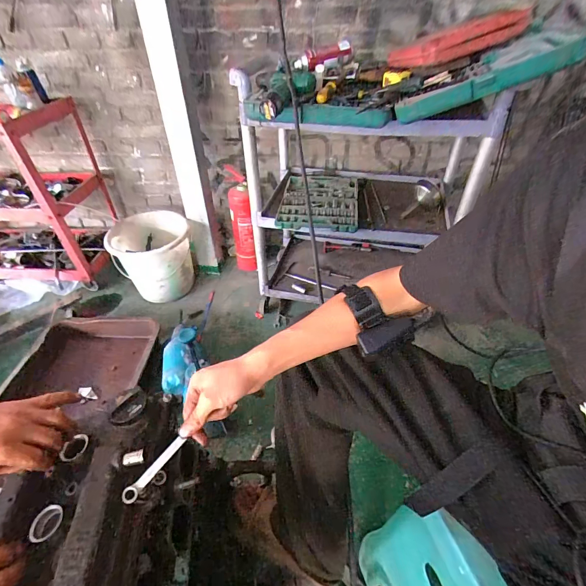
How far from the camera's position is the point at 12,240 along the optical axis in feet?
5.805

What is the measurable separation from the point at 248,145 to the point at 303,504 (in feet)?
3.231

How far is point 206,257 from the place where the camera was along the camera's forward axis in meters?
1.741

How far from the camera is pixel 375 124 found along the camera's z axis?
0.908 m

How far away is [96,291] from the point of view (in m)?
1.604

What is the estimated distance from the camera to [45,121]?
4.587 feet

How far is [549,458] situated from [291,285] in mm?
1147

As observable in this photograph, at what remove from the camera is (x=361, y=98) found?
95.4 cm

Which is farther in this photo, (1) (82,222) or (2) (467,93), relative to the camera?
(1) (82,222)

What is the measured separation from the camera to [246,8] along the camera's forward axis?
4.576 ft

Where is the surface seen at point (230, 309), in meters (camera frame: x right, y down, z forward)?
(-0.291, 0.076, 1.587)

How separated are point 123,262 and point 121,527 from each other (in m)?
1.144

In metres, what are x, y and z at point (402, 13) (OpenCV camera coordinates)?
(0.426, -1.083, 1.313)

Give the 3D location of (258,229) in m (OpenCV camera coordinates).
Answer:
(-0.130, -0.235, 1.264)

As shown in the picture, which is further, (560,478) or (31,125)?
(31,125)

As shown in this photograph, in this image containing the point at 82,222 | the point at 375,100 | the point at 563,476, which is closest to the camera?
the point at 563,476

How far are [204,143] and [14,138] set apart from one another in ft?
2.315

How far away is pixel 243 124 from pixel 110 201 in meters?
1.034

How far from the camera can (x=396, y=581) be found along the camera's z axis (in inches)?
25.48

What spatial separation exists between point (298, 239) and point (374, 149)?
22.65 inches

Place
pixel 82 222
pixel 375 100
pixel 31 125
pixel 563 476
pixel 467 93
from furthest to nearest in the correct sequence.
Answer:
pixel 82 222
pixel 31 125
pixel 375 100
pixel 467 93
pixel 563 476

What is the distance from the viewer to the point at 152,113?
1.466 meters

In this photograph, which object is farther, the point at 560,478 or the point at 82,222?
the point at 82,222
